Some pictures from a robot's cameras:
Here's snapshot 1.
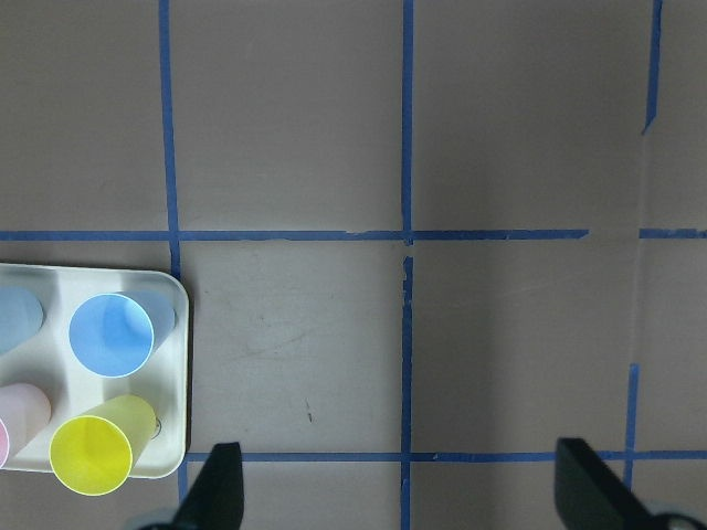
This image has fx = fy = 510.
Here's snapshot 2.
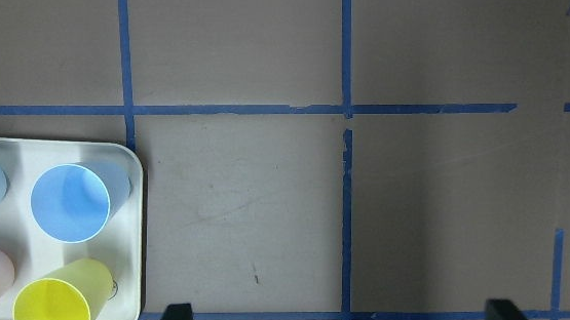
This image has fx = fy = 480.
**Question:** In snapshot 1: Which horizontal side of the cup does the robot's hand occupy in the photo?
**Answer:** right

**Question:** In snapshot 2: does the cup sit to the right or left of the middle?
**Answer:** left

